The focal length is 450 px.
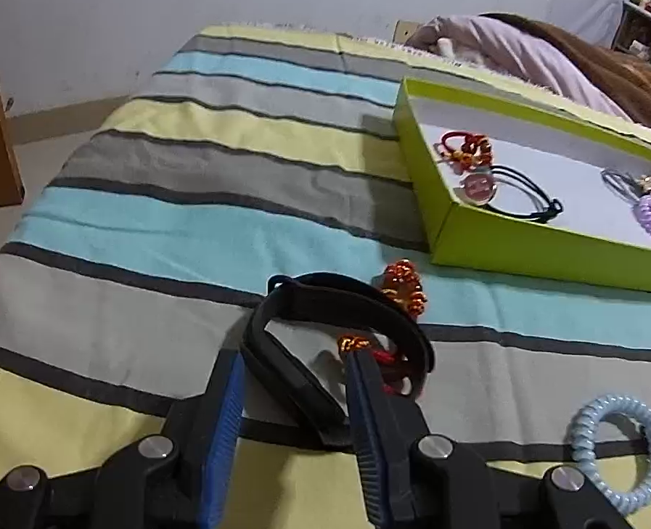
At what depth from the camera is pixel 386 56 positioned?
0.40 m

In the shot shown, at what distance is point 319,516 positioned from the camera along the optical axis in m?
0.12

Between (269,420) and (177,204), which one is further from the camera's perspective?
(177,204)

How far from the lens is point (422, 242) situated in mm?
213

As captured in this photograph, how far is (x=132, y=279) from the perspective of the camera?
6.48 inches

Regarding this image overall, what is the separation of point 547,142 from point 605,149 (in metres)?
0.06

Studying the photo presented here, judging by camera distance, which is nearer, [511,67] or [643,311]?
[643,311]

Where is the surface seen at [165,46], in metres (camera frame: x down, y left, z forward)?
(-0.599, 0.434, 1.067)

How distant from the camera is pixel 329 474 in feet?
0.42

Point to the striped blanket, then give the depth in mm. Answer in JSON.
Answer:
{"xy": [183, 211], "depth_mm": 195}

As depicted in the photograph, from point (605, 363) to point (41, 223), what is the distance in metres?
0.27

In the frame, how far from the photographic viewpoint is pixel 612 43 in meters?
1.85

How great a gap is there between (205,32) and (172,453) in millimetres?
419

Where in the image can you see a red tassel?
[402,289]

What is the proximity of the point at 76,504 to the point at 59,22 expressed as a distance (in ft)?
4.04

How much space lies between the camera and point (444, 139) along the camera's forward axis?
10.94 inches

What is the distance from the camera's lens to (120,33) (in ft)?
3.23

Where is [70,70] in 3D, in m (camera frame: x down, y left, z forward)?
(-0.525, 0.688, 0.985)

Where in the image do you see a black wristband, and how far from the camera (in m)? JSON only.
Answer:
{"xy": [337, 314], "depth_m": 0.163}

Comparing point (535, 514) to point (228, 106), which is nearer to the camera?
point (535, 514)

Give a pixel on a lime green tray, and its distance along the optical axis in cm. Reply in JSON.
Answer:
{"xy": [583, 249], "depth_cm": 19.3}
